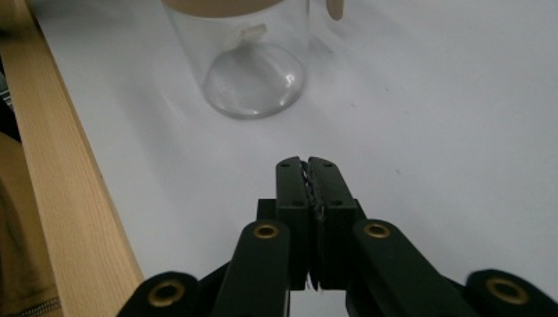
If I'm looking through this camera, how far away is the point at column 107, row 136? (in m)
Roughly 0.198 m.
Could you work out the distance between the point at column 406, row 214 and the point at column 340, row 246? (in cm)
~10.4 cm
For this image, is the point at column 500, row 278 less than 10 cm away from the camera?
yep
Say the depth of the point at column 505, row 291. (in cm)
Roughly 5.3 cm from the viewpoint.
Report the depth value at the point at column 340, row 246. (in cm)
Roughly 7.4 cm.
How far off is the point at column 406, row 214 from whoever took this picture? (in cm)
Maybe 16.2 cm.
